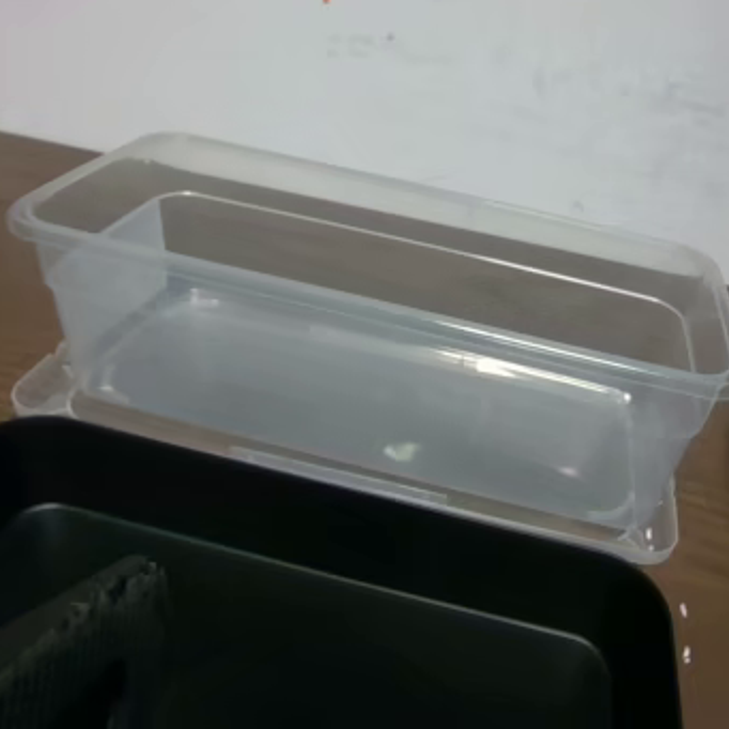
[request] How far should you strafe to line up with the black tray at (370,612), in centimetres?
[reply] 3.8 centimetres left
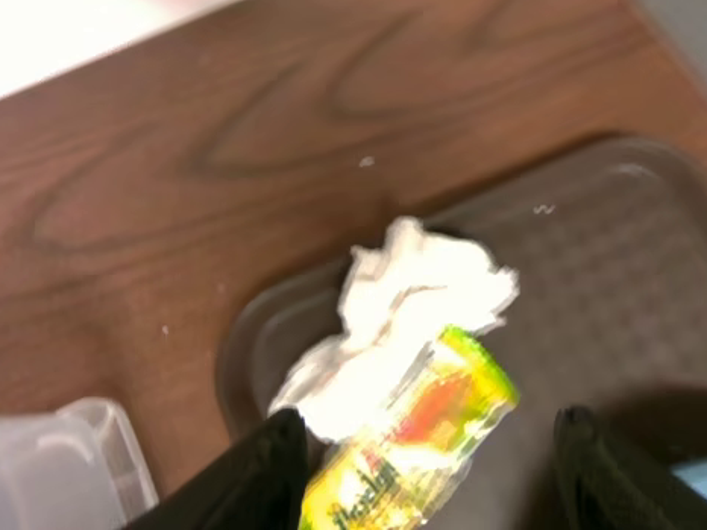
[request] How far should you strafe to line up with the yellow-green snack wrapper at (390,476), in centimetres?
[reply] 1.7 centimetres left
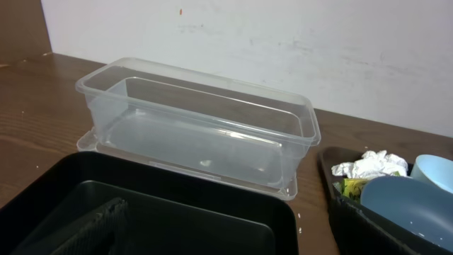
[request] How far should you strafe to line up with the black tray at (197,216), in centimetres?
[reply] 3.7 centimetres left
